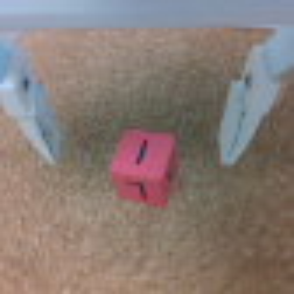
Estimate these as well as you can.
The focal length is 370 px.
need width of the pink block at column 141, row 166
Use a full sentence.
To fit around the pink block at column 141, row 166, the fingers should spread 3.7 cm.

